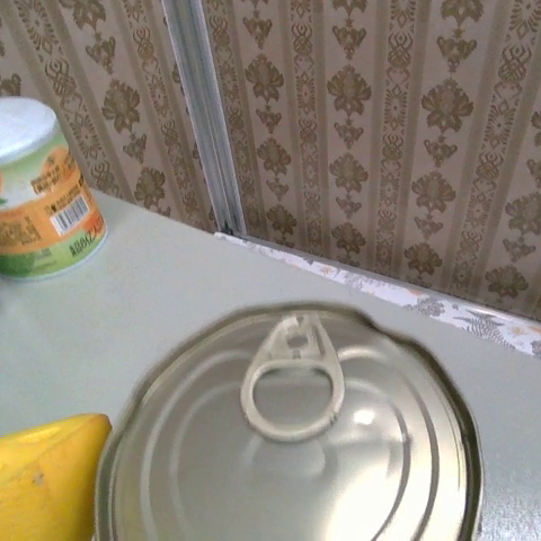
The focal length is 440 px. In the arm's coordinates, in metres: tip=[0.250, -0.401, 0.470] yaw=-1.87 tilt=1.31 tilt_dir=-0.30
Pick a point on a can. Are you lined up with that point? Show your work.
Can: pixel (299, 428)
Spot straight below the gripper: (333, 431)
Offset right in the picture ≈ -0.007 m
Offset up in the picture ≈ -0.004 m
Picture right, in the arm's axes = (cos(yaw), sin(yaw)) = (cos(-1.87), sin(-1.87)) = (-0.295, -0.956)
Picture up, in the arm's axes = (-sin(yaw), cos(yaw)) = (0.956, -0.295)
Move = offset right × picture right + offset up × picture up = -0.007 × (-0.295, -0.956) + (-0.004) × (0.956, -0.295) = (-0.002, 0.008) m
Goal = tip + move = (0.250, -0.401) + (-0.002, 0.008) = (0.248, -0.393) m
Length of the move = √((-0.002)² + 0.008²) = 0.008 m
Lined up (within 0.02 m)? 0.008 < 0.02, so yes
